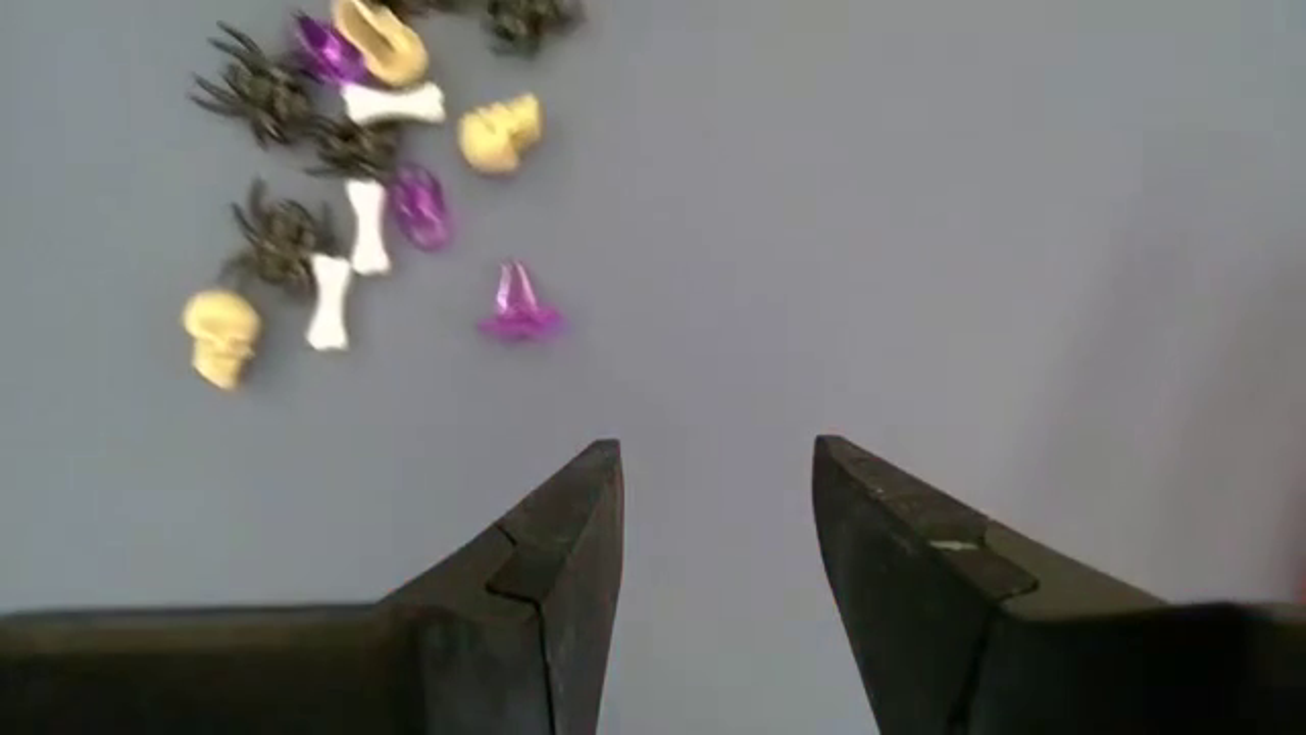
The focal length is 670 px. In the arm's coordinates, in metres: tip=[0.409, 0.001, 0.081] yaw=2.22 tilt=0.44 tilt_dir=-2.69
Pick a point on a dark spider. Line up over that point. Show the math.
Dark spider: at (282, 231)
Where the gripper would land: (662, 454)
Gap right in the picture: about -0.104 m
Gap up in the picture: about 0.059 m
Picture right, in the arm's axes = (cos(yaw), sin(yaw)) = (cos(2.22), sin(2.22)) = (-0.605, 0.797)
Picture up, in the arm's axes = (-sin(yaw), cos(yaw)) = (-0.797, -0.605)
Move = gap right * picture right + gap up * picture up = -0.104 * (-0.605, 0.797) + 0.059 * (-0.797, -0.605) = (0.016, -0.119) m
New position = tip + move = (0.409, 0.001) + (0.016, -0.119) = (0.425, -0.118) m
Distance to move = sqrt(0.016^2 + (-0.119)^2) = 0.120 m
Already lined up (within 0.02 m)? 0.120 >= 0.02, so no
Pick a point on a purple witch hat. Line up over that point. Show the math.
Purple witch hat: at (527, 319)
Where the gripper would land: (662, 454)
Gap right in the picture: about -0.039 m
Gap up in the picture: about 0.037 m
Picture right, in the arm's axes = (cos(yaw), sin(yaw)) = (cos(2.22), sin(2.22)) = (-0.605, 0.797)
Picture up, in the arm's axes = (-sin(yaw), cos(yaw)) = (-0.797, -0.605)
Move = gap right * picture right + gap up * picture up = -0.039 * (-0.605, 0.797) + 0.037 * (-0.797, -0.605) = (-0.006, -0.053) m
New position = tip + move = (0.409, 0.001) + (-0.006, -0.053) = (0.403, -0.052) m
Distance to move = sqrt((-0.006)^2 + (-0.053)^2) = 0.053 m
Already lined up (within 0.02 m)? 0.053 >= 0.02, so no
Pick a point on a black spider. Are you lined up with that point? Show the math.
Black spider: at (356, 145)
Where the gripper would land: (662, 454)
Gap right in the picture: about -0.085 m
Gap up in the picture: about 0.083 m
Picture right, in the arm's axes = (cos(yaw), sin(yaw)) = (cos(2.22), sin(2.22)) = (-0.605, 0.797)
Picture up, in the arm's axes = (-sin(yaw), cos(yaw)) = (-0.797, -0.605)
Move = gap right * picture right + gap up * picture up = -0.085 * (-0.605, 0.797) + 0.083 * (-0.797, -0.605) = (-0.015, -0.118) m
New position = tip + move = (0.409, 0.001) + (-0.015, -0.118) = (0.394, -0.117) m
Distance to move = sqrt((-0.015)^2 + (-0.118)^2) = 0.119 m
Lined up (within 0.02 m)? 0.119 >= 0.02, so no
